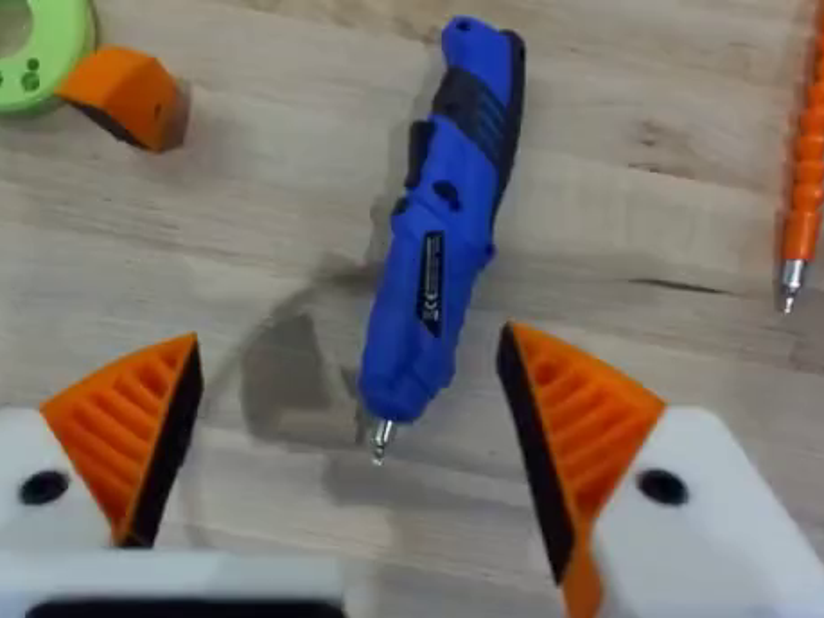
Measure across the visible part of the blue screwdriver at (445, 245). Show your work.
True size ~ 5.1 cm
Endpoints: (393, 234), (491, 255)
Size in the image = sqrt((491 - 393)**2 + (255 - 234)**2) = 100 px
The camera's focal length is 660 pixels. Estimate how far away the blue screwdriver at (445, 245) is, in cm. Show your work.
Distance from the camera = focal length * true size / size in the image = 660 * 5.1 / 100 = 33.7 cm
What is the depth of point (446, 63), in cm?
35.7
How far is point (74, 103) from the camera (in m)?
0.273
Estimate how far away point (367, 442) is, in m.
0.363
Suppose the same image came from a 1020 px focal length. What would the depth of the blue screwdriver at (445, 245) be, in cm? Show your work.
Distance from the camera = focal length * true size / size in the image = 1020 * 5.1 / 100 = 52.0 cm
